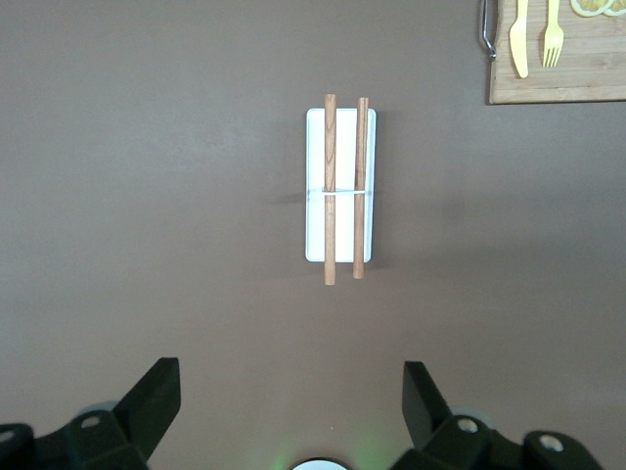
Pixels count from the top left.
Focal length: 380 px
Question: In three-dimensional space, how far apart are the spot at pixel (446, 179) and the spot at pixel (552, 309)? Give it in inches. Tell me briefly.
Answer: Just about 11.4 inches.

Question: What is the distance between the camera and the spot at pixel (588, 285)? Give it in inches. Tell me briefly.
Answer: That's 24.6 inches.

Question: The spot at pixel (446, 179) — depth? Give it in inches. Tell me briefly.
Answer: About 23.7 inches from the camera.

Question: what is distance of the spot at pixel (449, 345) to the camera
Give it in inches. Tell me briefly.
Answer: It's about 25.6 inches away.

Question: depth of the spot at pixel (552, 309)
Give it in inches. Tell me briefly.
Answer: Around 25.0 inches.

